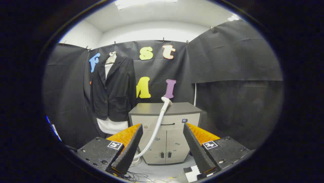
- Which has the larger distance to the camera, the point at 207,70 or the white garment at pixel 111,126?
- The point at 207,70 lies farther out.
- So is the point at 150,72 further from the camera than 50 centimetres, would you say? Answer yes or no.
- yes
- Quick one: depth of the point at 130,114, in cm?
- 51.8 centimetres, roughly.
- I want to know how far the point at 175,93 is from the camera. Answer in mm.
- Looks like 1146 millimetres.
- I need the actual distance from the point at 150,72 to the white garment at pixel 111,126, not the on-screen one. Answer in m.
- Somewhere around 0.876 metres.
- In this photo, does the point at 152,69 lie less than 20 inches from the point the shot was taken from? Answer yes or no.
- no
